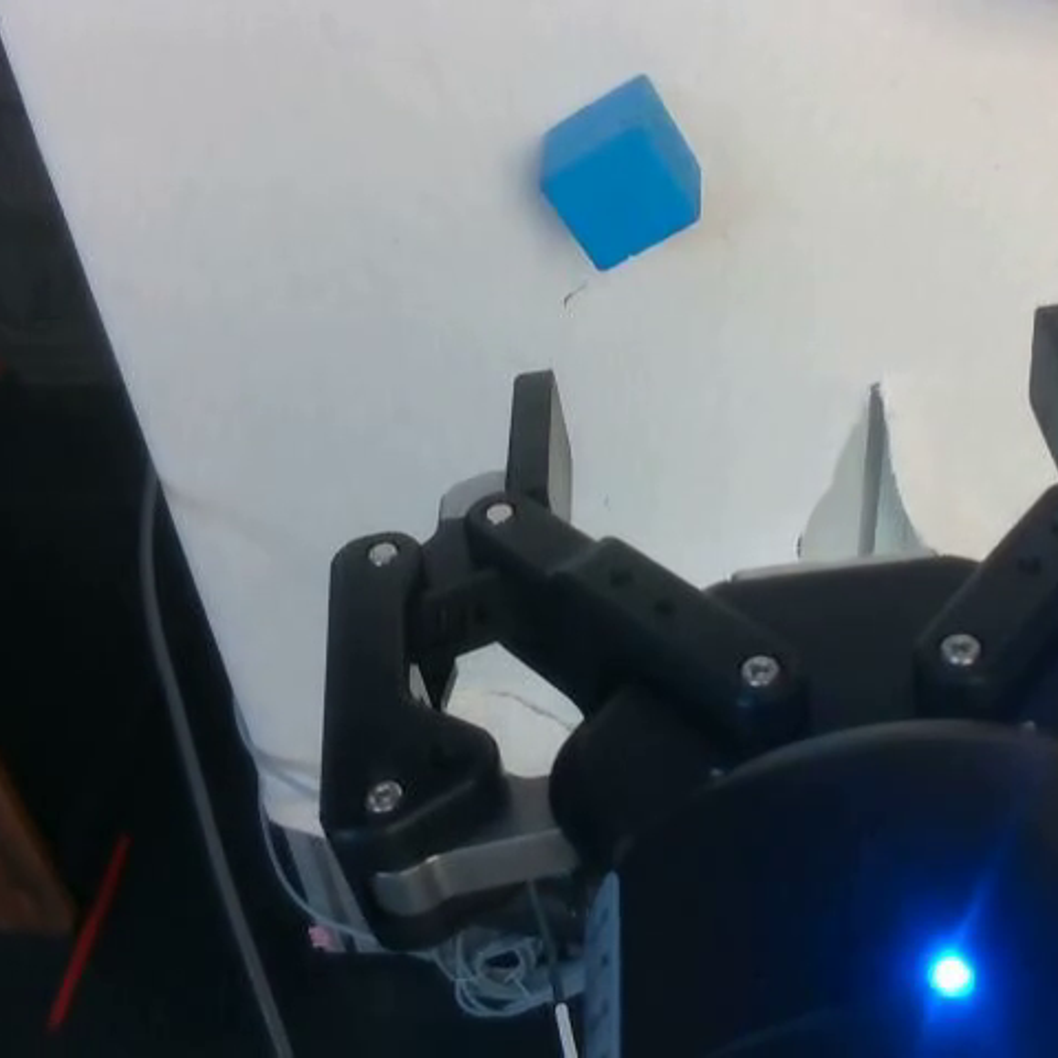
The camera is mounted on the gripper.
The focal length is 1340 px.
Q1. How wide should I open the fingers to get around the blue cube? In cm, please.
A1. Roughly 6.6 centimeters.

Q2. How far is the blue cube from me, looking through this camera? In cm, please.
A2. 53.9 centimeters from the camera.

